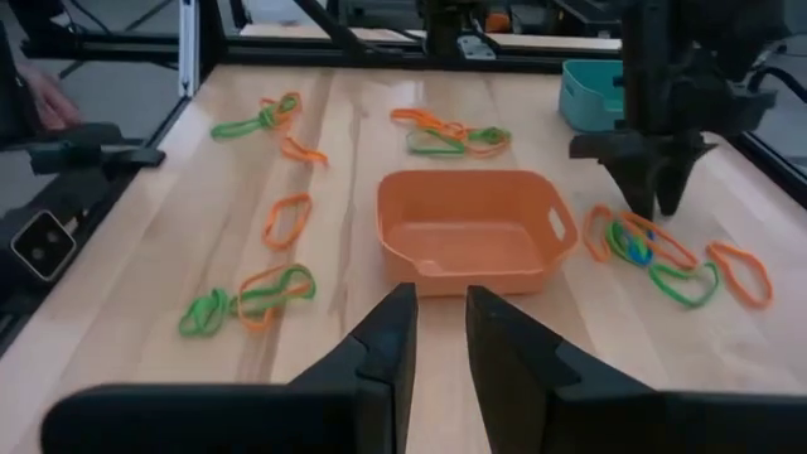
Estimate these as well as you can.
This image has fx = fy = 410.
Is the orange basket at (477, 228) on the left or right of the gripper as seen in the photo? right
How far is it, along the gripper's heading, from the fingertips to the orange basket at (477, 228)? approximately 0.271 m
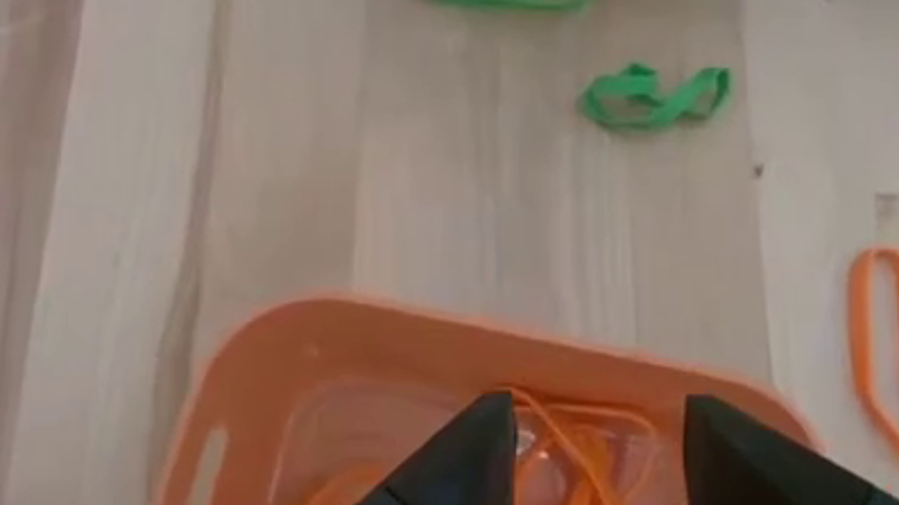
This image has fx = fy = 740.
Is the orange basket at (345, 374) on the left or right of the gripper as seen in the photo? left
How far is it, along the gripper's heading, from the fingertips to the orange basket at (345, 374)? approximately 0.104 m
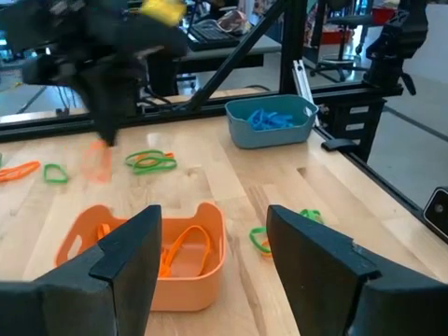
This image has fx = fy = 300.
Is the orange basket at (185, 293) on the left or right of the gripper as seen in the photo? left
How far is it, along the gripper's heading, from the fingertips to the orange basket at (185, 293)? approximately 0.108 m
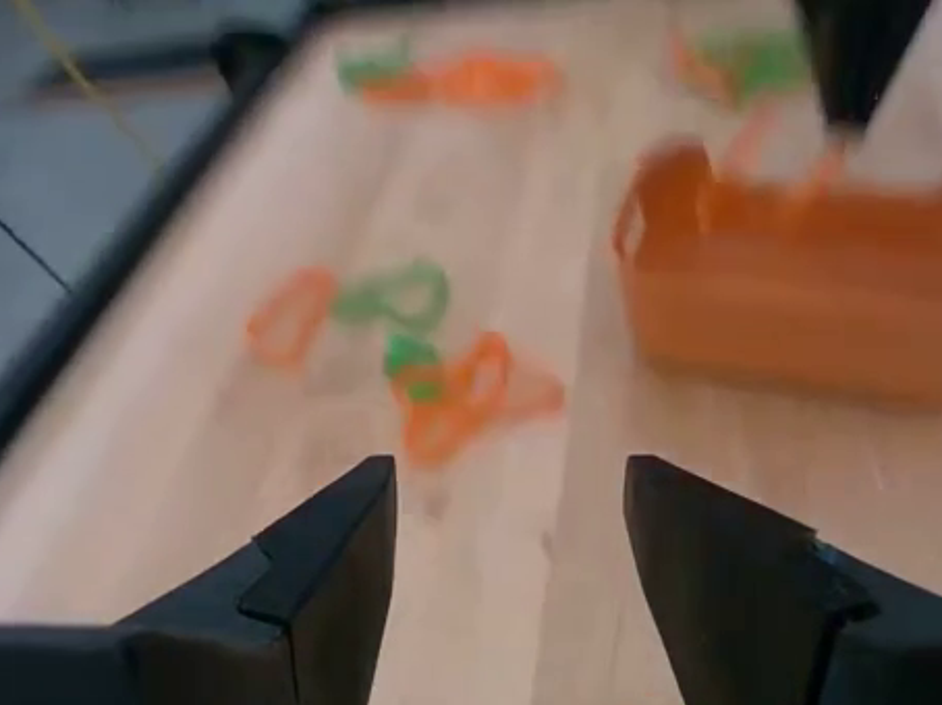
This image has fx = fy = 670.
Is the orange basket at (899, 270) on the left or right of the gripper as seen in the photo? right
How far is it, along the gripper's heading, from the fingertips to the orange basket at (899, 270)? approximately 0.206 m
